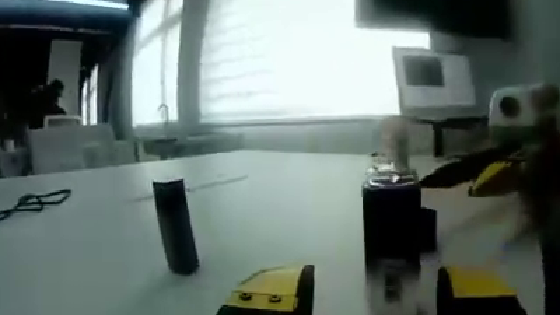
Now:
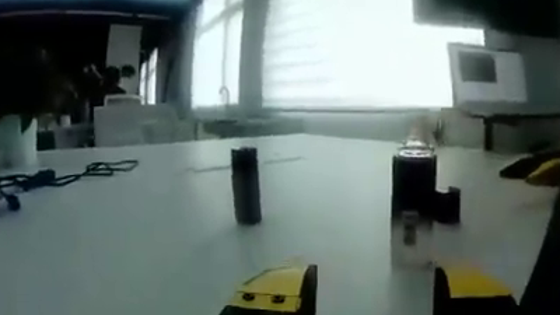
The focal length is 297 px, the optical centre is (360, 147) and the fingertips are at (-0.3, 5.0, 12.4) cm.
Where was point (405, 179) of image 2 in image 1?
[379, 213]
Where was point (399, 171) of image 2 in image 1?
[374, 203]
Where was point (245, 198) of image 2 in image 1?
[175, 244]
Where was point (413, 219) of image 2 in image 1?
[396, 268]
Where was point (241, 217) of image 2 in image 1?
[173, 266]
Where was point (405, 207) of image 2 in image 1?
[383, 255]
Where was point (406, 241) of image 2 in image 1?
[388, 296]
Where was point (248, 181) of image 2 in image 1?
[177, 223]
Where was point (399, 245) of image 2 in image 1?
[379, 300]
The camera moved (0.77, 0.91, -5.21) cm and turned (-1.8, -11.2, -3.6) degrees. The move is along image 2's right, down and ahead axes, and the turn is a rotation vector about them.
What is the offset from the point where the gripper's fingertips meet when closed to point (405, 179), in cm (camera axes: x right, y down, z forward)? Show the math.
In image 1: (379, 213)
Lens distortion: small
Without the rotation = (379, 213) rotated by (1.8, 11.2, 3.6) degrees = (434, 208)
Shift in x = 434 − 405 = 29 px
Pixels from centre = 434 − 360 = 74 px
Depth = (focal length × move right − pixels from centre × move ahead) ÷ shift = (297 × 0.77 − 74 × (-5.21)) ÷ 29 = (228.69 − (-385.54)) ÷ 29 = 614.23 ÷ 29 = 21.2 cm
Right of the camera = (x − centre x) × depth ÷ focal length = (405 − 360) × 21.2 ÷ 297 = 3.2 cm
Down from the camera = (y − centre y) × depth ÷ focal length = (179 − 147) × 21.2 ÷ 297 = 2.3 cm
From the fingertips = (right, down, depth) − fingertips = (3.2, 2.3, 21.2) − (-0.3, 5.0, 12.4) = (3.5, -2.7, 8.8) cm
Between the fingers? no
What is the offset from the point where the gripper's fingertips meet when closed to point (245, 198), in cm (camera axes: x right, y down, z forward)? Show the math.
In image 1: (175, 244)
Lens distortion: too large to triangulate
Estimated depth ≈ 31.6 cm
Right of the camera ≈ -13.0 cm
Down from the camera ≈ 5.8 cm
From the fingertips = (right, down, depth) − fingertips = (-13.0, 5.8, 31.6) − (-0.3, 5.0, 12.4) = (-12.7, 0.8, 19.2) cm
Between the fingers? no
